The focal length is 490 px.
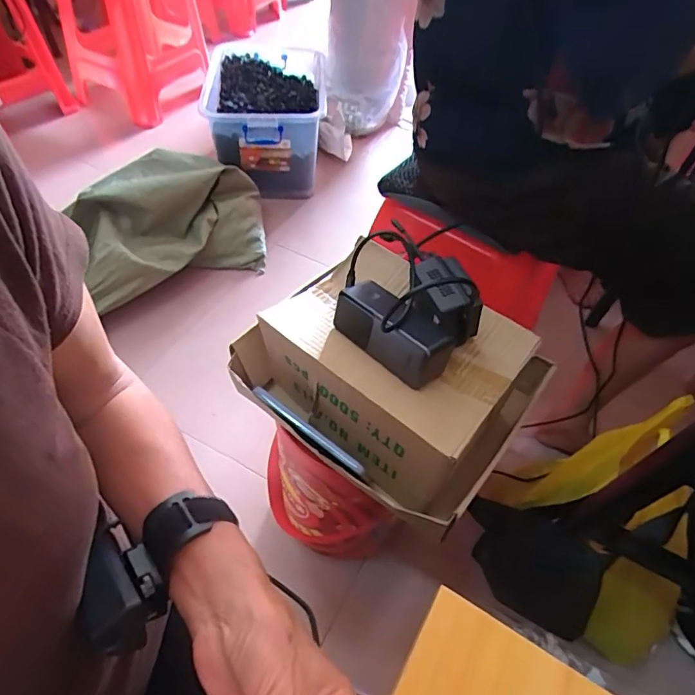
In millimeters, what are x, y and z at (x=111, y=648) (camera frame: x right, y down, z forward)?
(-128, 163, 266)

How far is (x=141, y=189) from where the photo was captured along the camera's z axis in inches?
41.59

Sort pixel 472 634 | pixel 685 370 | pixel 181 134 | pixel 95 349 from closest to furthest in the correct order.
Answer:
pixel 95 349 < pixel 472 634 < pixel 685 370 < pixel 181 134

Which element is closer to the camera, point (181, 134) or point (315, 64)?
point (315, 64)

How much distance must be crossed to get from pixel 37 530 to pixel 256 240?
1071 mm

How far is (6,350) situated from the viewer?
21.2 centimetres

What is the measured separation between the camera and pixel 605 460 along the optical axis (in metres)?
0.776

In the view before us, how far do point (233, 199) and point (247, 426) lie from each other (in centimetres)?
54.9

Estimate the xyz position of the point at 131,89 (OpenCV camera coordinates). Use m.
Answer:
(-0.634, -0.757, 1.446)

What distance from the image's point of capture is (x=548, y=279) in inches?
29.03

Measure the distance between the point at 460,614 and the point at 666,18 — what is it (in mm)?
474

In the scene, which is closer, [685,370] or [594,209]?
[594,209]

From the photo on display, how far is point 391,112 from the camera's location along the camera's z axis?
65.23 inches

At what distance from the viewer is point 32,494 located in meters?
0.223

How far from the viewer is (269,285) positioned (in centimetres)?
126.7

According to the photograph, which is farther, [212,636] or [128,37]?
[128,37]

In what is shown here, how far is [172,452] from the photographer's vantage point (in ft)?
1.121

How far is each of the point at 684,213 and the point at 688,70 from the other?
0.647 feet

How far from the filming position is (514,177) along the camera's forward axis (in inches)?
24.64

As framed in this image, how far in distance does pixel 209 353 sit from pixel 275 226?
1.313ft

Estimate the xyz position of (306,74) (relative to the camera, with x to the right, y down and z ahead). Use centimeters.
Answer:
(-11.4, -76.3, 137.6)

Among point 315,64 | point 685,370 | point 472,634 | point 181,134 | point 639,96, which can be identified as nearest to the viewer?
point 472,634

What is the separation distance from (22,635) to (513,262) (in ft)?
2.198
